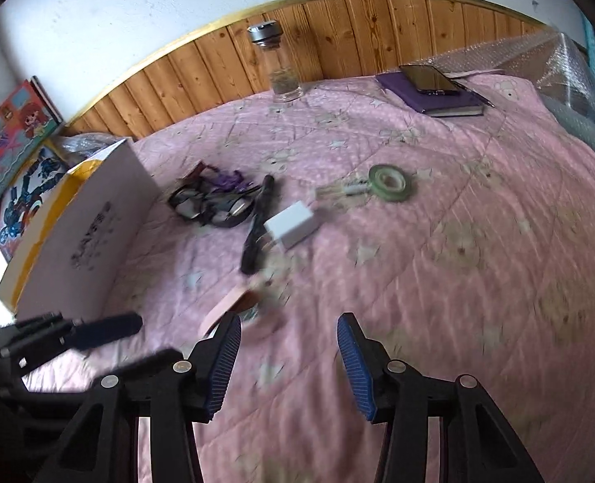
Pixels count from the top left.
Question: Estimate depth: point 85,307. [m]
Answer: Maybe 0.227 meters.

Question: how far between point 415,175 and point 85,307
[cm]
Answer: Just about 43.0 centimeters.

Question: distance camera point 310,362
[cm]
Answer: 16.9 centimeters.

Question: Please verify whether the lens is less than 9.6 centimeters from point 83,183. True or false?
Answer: False

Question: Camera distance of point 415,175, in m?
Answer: About 0.258 meters.

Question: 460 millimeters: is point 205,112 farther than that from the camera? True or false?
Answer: True

